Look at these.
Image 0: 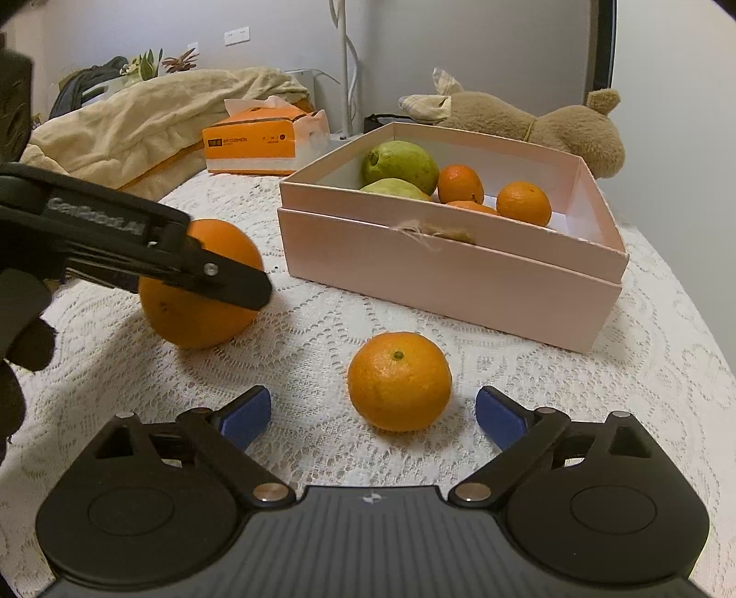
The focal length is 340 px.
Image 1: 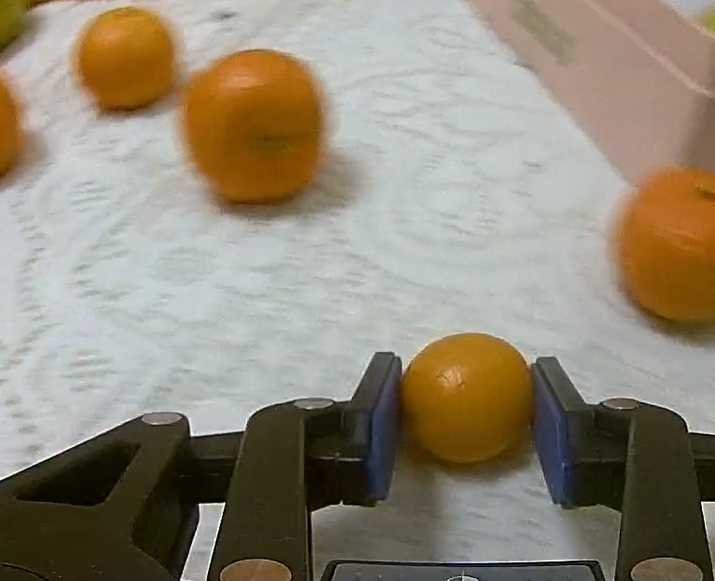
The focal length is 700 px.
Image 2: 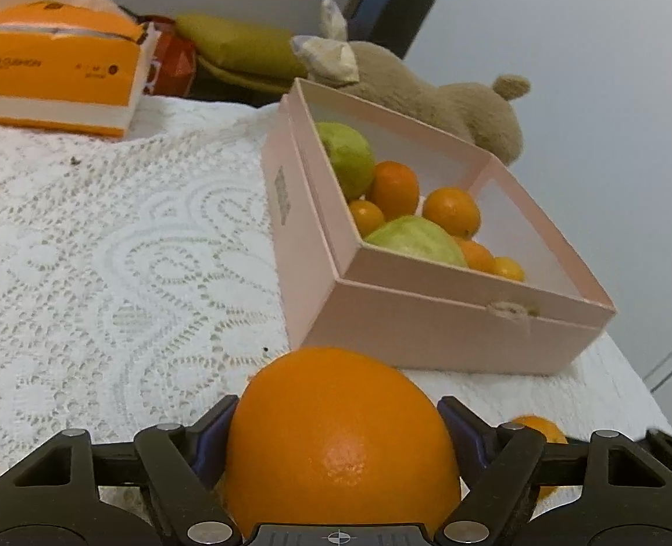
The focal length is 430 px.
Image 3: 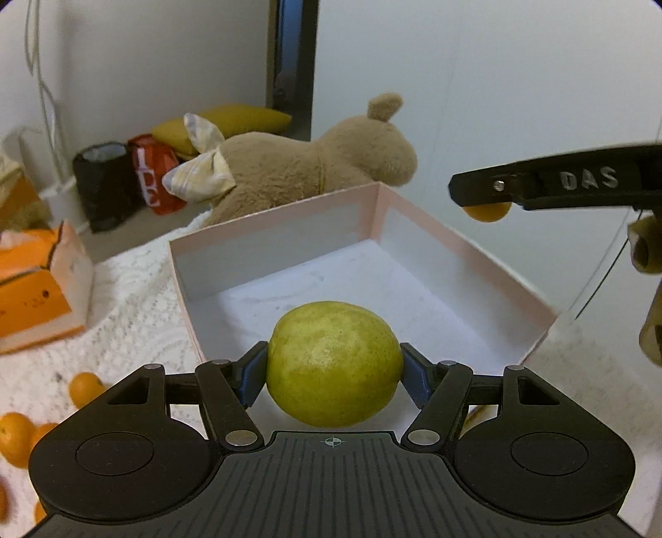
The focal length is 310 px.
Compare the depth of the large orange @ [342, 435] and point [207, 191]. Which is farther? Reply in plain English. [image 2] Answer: Point [207, 191], I'd say.
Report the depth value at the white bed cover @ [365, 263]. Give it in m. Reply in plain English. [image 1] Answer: About 0.204 m from the camera.
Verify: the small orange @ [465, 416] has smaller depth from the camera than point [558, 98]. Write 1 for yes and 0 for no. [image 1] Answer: 1
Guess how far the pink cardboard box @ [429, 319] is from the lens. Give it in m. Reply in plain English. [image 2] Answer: Around 0.191 m.
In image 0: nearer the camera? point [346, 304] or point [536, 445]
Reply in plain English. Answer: Point [536, 445], I think.
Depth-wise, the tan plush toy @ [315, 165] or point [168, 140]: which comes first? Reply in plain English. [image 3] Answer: The tan plush toy @ [315, 165] is in front.
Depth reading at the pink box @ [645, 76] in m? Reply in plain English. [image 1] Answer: Its depth is about 0.214 m.
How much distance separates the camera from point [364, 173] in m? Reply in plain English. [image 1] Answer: 0.234 m or so.
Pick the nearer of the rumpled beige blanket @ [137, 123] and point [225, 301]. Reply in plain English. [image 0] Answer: Point [225, 301] is the nearer one.
